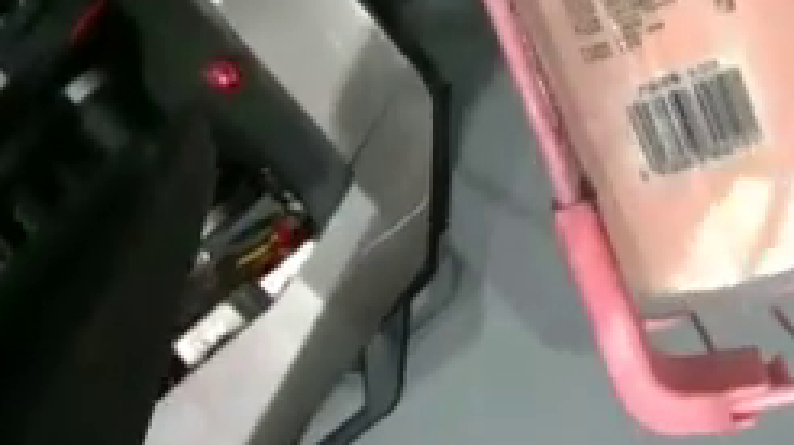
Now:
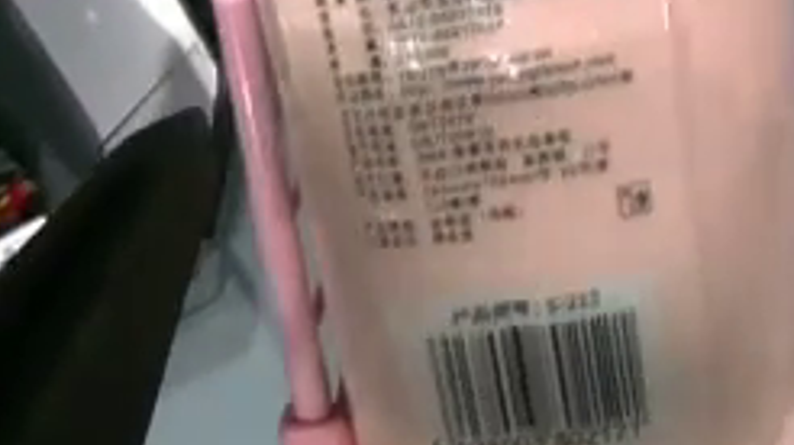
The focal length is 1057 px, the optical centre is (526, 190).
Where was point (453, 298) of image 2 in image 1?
[637, 80]
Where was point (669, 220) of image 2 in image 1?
[746, 11]
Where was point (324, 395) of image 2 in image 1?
[574, 187]
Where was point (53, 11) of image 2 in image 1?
[294, 67]
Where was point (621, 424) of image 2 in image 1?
[744, 136]
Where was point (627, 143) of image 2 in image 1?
out of view
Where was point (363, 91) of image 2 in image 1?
out of view
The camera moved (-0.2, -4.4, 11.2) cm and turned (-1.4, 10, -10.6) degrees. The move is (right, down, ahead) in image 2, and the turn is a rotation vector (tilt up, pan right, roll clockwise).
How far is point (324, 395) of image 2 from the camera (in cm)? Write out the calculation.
Same point in image 1: (574, 187)
Lens distortion: small
With the camera's turn undone = (574, 187) rotated by (1.4, -10, 10.6) degrees = (392, 153)
Disparity in y = 153 - 395 = -242 px
Pixels from centre = 153 - 190 = -37 px
Depth = (focal length * move down - pixels from centre * move ahead) / disparity = (1057 * (-4.4) - (-37) * 11.2) / (-242) = (-4650.8 - (-414.4)) / (-242) = -4236.4 / (-242) = 17.5 cm
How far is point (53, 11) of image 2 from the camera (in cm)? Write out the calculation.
Same point in image 1: (294, 67)
Lens distortion: small
With the camera's turn undone = (294, 67) rotated by (1.4, -10, 10.6) degrees = (122, -27)
Disparity in x = 122 - 53 = 69 px
Pixels from centre = 122 - 526 = -404 px
Depth = (focal length * move right - pixels from centre * move ahead) / disparity = (1057 * (-0.2) - (-404) * 11.2) / 69 = (-211.4 - (-4524.8)) / 69 = 4313.4 / 69 = 62.5 cm
